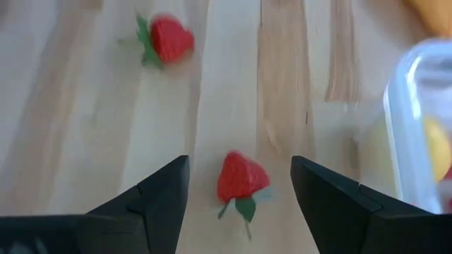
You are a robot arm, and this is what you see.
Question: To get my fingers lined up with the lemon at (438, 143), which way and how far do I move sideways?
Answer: Right 11.7 centimetres.

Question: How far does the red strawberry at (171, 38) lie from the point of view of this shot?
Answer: 18.0 centimetres.

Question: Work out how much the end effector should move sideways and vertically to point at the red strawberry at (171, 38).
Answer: Left 5.3 centimetres, up 5.8 centimetres.

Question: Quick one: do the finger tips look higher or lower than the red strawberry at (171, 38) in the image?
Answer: Lower.

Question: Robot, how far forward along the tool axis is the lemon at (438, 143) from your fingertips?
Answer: 2.8 centimetres.

